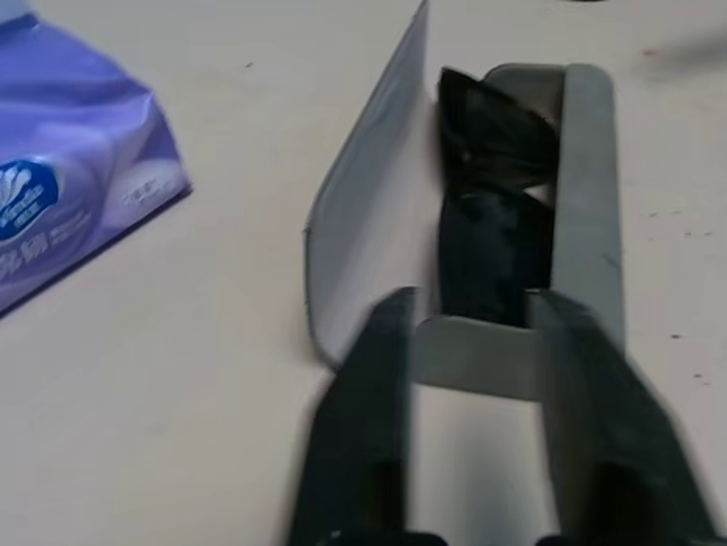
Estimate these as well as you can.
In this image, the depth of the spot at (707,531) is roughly 6.4 cm.
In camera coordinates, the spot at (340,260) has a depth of 17.4 cm.
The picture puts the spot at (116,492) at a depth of 15.9 cm.
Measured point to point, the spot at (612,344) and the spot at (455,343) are 6.5 cm apart.
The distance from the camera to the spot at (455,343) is 15.8 cm.
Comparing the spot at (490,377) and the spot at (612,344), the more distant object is the spot at (490,377).
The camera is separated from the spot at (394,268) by 20.0 cm.
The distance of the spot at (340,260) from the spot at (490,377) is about 5.2 cm.
